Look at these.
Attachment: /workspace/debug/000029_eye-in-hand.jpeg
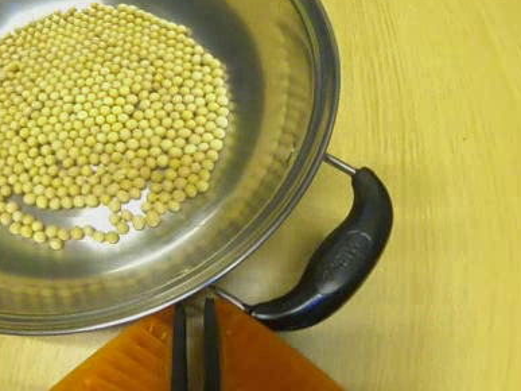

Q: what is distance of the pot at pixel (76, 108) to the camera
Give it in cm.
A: Around 21.2 cm
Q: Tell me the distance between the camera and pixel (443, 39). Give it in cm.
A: Around 28.8 cm
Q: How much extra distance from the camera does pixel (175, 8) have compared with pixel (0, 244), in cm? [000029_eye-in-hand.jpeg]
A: Around 5.4 cm
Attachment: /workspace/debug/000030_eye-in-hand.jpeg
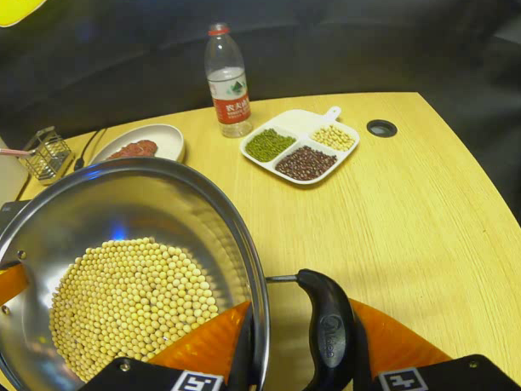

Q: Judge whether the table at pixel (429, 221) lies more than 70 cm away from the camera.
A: No
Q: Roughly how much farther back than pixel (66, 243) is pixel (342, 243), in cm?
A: Around 8.3 cm
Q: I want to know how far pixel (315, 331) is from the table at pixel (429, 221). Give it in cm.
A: Around 27.0 cm
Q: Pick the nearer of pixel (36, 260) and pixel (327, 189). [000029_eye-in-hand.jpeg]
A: Pixel (36, 260)
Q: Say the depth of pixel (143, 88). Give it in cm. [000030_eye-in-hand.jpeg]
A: Around 53.8 cm
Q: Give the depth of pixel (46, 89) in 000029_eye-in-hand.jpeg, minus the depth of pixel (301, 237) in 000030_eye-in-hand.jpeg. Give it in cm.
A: -10.6 cm
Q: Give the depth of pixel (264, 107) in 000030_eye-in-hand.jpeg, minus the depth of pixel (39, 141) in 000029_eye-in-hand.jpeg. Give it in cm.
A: 34.0 cm
